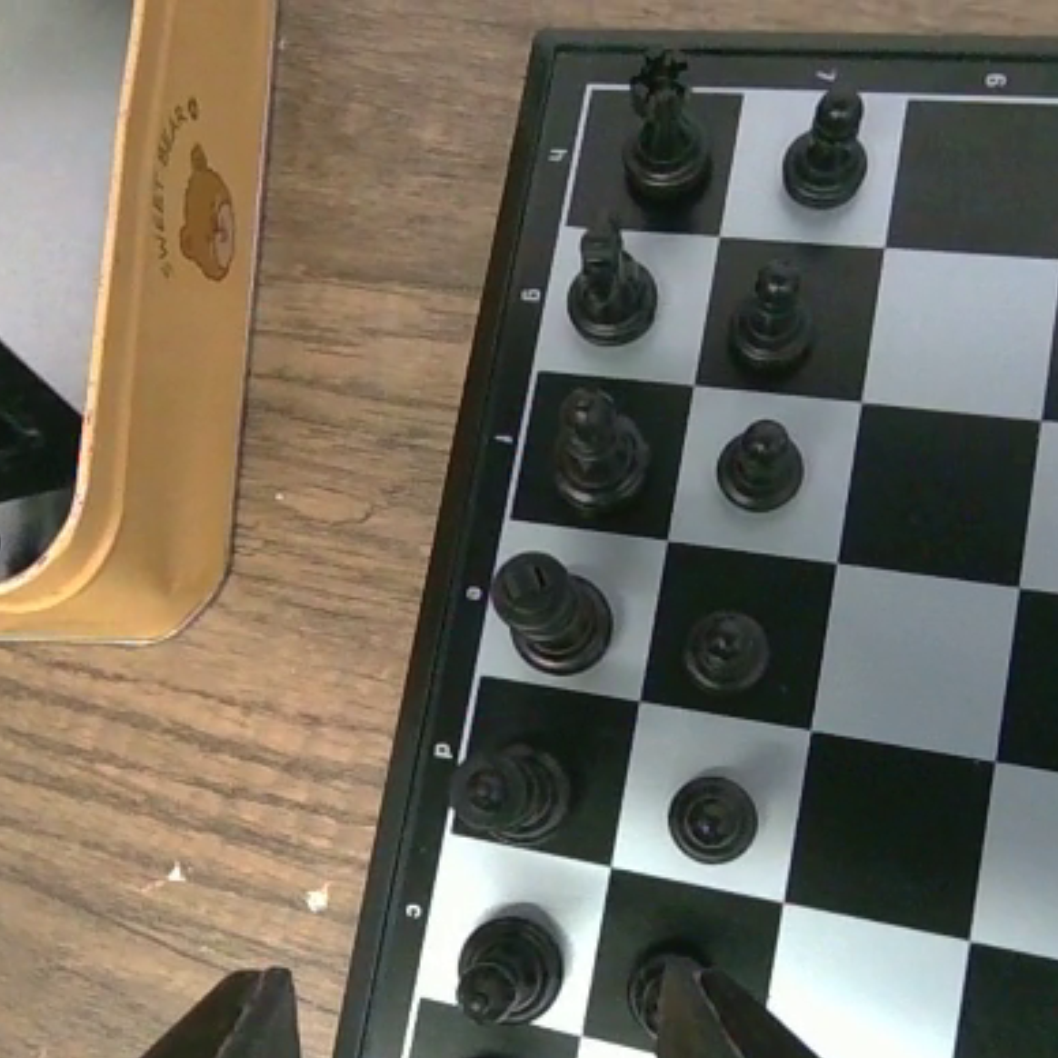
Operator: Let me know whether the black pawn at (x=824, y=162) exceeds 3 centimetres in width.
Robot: no
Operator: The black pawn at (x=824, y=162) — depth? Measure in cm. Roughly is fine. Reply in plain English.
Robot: 20 centimetres from the camera.
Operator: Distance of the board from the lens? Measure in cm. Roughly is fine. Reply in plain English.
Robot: 19 centimetres from the camera.
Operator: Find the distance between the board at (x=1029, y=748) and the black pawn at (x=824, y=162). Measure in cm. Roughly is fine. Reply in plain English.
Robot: Somewhere around 12 centimetres.
